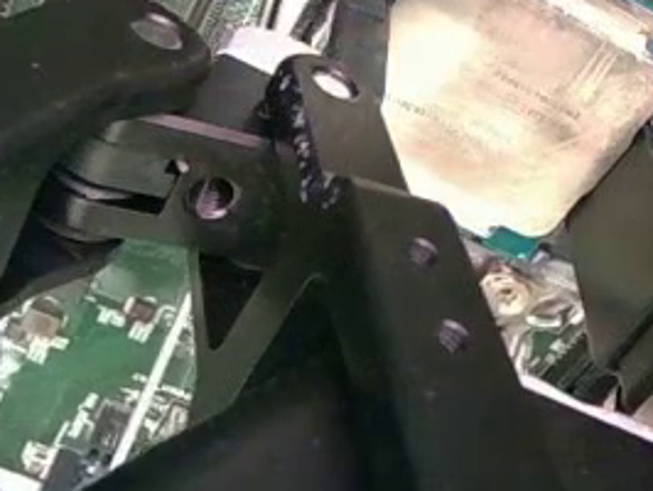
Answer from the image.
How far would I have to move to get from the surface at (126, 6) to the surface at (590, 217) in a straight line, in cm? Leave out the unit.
8.0
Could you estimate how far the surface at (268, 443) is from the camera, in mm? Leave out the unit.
71
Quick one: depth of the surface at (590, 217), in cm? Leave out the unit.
15.0
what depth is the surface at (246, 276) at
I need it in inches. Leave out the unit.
4.4
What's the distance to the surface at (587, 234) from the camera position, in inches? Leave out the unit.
5.9
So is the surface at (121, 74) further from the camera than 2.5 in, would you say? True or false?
true
